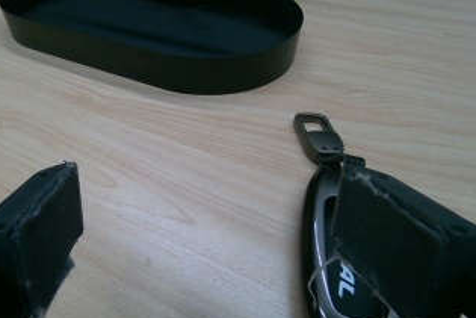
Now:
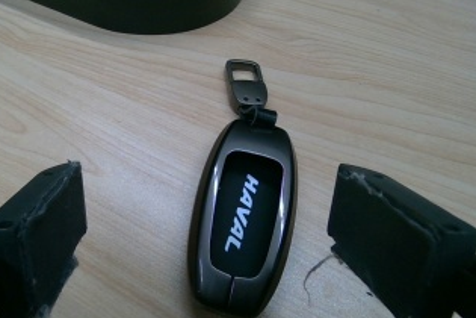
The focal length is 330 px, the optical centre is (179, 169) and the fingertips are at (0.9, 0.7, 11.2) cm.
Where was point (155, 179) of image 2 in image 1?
[249, 228]
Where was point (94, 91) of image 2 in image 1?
[173, 147]
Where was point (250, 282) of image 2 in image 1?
out of view
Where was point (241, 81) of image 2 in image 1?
[313, 132]
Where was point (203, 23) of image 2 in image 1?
[263, 82]
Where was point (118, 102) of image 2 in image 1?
[198, 155]
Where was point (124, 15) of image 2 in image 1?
[193, 79]
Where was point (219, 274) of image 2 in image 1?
out of view
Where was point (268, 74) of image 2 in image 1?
[335, 125]
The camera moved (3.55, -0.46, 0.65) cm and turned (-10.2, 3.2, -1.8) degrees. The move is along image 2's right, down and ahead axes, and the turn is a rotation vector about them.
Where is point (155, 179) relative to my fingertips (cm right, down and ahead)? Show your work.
In image 1: (249, 228)
Lens distortion: small
Corrected for the turn = (249, 228) rotated by (10.2, -3.2, 1.8) degrees = (228, 170)
Shift in x = 228 − 155 = 73 px
Pixels from centre = 228 − 179 = 49 px
Depth = (focal length × move right − pixels from centre × move ahead) / shift = (330 × 3.55 − 49 × 0.65) / 73 = (1171.5 − 31.85) / 73 = 1139.65 / 73 = 15.6 cm
Right of the camera = (x − centre x) × depth / focal length = (155 − 179) × 15.6 / 330 = -1.1 cm
Down from the camera = (y − centre y) × depth / focal length = (179 − 169) × 15.6 / 330 = 0.5 cm
From the fingertips = (right, down, depth) − fingertips = (-1.1, 0.5, 15.6) − (0.9, 0.7, 11.2) = (-2.0, -0.2, 4.4) cm
Between the fingers? no
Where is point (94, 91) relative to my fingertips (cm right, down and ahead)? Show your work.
In image 1: (173, 147)
Lens distortion: small
Corrected for the turn = (173, 147) rotated by (10.2, -3.2, 1.8) degrees = (156, 86)
Shift in x = 156 − 94 = 62 px
Pixels from centre = 156 − 179 = -23 px
Depth = (focal length × move right − pixels from centre × move ahead) / shift = (330 × 3.55 − (-23) × 0.65) / 62 = (1171.5 − (-14.95)) / 62 = 1186.45 / 62 = 19.1 cm
Right of the camera = (x − centre x) × depth / focal length = (94 − 179) × 19.1 / 330 = -4.9 cm
Down from the camera = (y − centre y) × depth / focal length = (91 − 169) × 19.1 / 330 = -4.5 cm
From the fingertips = (right, down, depth) − fingertips = (-4.9, -4.5, 19.1) − (0.9, 0.7, 11.2) = (-5.8, -5.2, 7.9) cm
Between the fingers? no
